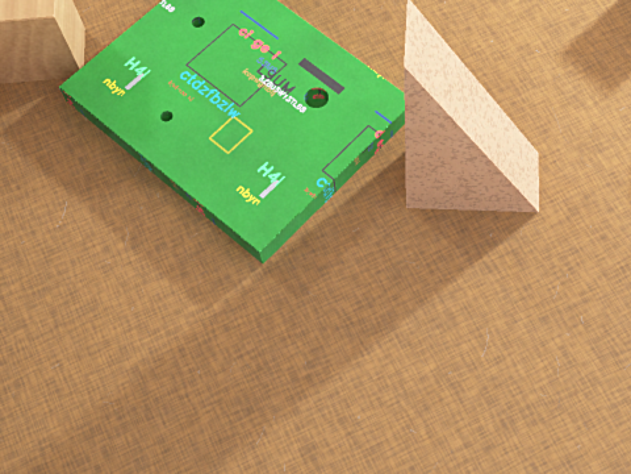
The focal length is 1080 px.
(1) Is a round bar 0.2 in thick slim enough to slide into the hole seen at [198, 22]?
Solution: Yes.
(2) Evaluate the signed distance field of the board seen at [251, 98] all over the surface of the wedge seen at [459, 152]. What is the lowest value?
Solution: Roughly 0.6 in.
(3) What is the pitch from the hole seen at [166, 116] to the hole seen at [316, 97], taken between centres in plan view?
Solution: Roughly 4.0 in.
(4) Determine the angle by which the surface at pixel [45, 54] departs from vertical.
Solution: Roughly 0°.
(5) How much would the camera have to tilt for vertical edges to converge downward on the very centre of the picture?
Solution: Roughly 26°.
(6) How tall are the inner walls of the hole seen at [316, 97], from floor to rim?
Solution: Roughly 0.5 in.
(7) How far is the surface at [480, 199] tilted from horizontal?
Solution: Roughly 90°.
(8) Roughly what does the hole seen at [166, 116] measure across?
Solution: Roughly 0.3 in.
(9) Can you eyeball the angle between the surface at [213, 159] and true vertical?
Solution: Roughly 90°.
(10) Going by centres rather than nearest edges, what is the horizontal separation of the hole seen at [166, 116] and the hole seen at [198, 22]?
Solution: Roughly 3.1 in.
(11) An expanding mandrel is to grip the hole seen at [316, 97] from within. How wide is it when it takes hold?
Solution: Roughly 0.7 in.
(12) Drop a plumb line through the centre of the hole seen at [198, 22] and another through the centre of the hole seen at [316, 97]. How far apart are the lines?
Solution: Roughly 4.2 in.
